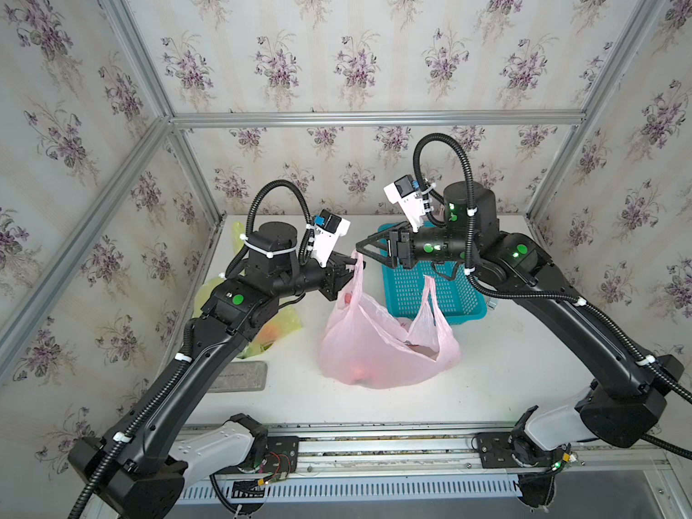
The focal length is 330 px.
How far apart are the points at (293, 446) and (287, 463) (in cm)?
3.5
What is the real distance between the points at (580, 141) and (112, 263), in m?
1.296
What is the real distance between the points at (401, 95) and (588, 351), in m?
0.788
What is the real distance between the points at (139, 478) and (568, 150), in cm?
123.4
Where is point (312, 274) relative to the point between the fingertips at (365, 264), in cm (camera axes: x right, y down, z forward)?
-8.8, 1.3, -9.1
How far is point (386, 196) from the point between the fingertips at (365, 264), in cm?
15.5
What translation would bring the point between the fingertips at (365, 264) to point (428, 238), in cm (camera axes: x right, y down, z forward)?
10.1, -4.7, -11.3
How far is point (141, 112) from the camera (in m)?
0.851
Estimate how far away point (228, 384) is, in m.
0.807
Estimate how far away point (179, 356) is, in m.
0.410
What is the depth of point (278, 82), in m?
0.910
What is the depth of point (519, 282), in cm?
44.3
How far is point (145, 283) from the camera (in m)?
0.883
